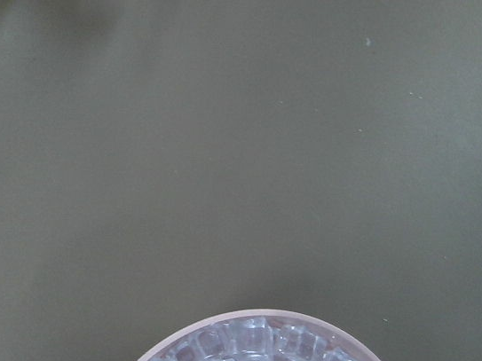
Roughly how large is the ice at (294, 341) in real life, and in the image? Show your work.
Physical span ~ 3.1 cm
Edges: (279, 332), (322, 359)
Apparent span = sqrt((322 - 279)**2 + (359 - 332)**2) = 51 px
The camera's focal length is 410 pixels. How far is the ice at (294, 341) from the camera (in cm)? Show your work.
Depth = focal length * physical span / apparent span = 410 * 3.1 / 51 = 24.9 cm
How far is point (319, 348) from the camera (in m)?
0.255
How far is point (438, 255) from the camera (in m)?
0.358
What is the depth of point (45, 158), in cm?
31.3
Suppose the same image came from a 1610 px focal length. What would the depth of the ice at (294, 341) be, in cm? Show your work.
Depth = focal length * physical span / apparent span = 1610 * 3.1 / 51 = 97.9 cm
